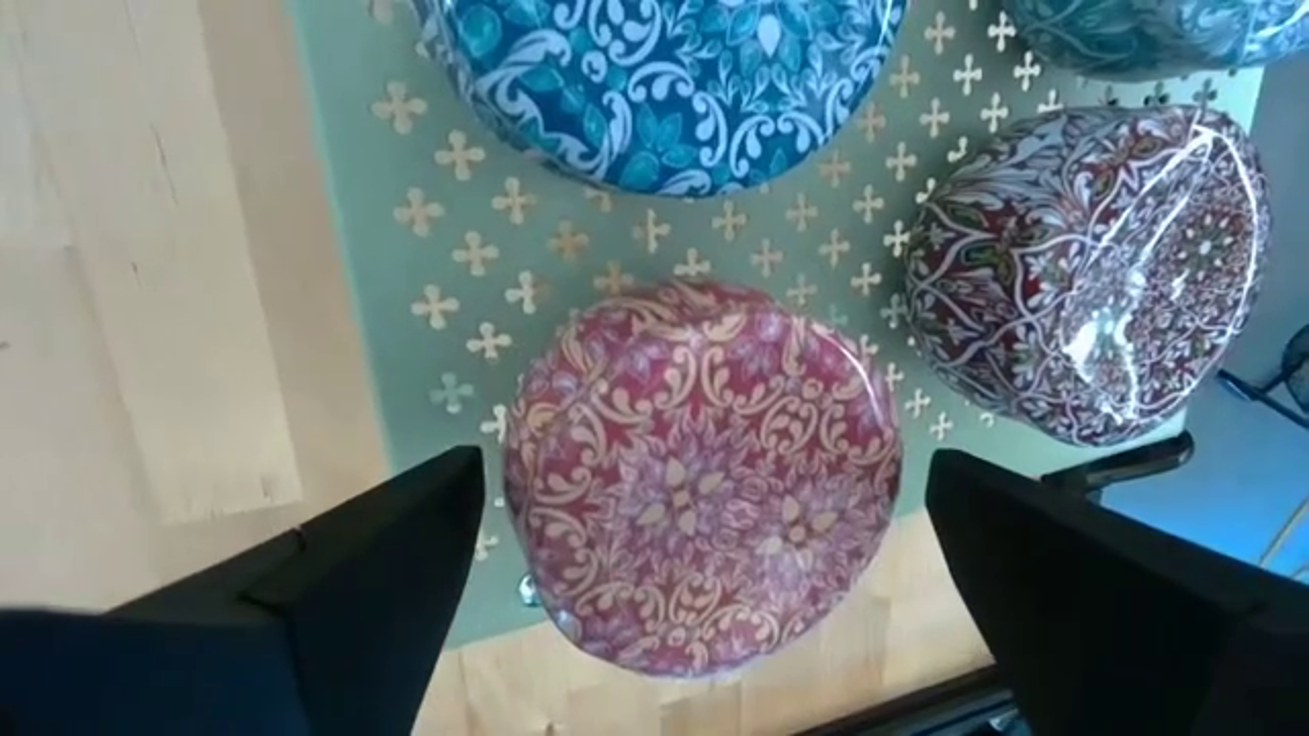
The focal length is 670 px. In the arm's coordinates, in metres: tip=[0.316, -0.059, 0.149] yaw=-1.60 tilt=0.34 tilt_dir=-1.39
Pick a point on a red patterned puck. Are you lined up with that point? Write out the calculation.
Red patterned puck: at (708, 475)
Going straight down, the gripper lands at: (715, 475)
Offset right in the image ~ -0.008 m
Offset up in the image ~ 0.007 m
Image right, in the arm's axes = (cos(yaw), sin(yaw)) = (cos(-1.60), sin(-1.60)) = (-0.029, -1.000)
Image up, in the arm's axes = (-sin(yaw), cos(yaw)) = (1.000, -0.029)
Move = offset right * image right + offset up * image up = -0.008 * (-0.029, -1.000) + 0.007 * (1.000, -0.029) = (0.007, 0.008) m
Goal = tip + move = (0.316, -0.059) + (0.007, 0.008) = (0.323, -0.051) m
Distance to move = sqrt(0.007**2 + 0.008**2) = 0.011 m
Lined up (within 0.02 m)? 0.011 < 0.02, so yes
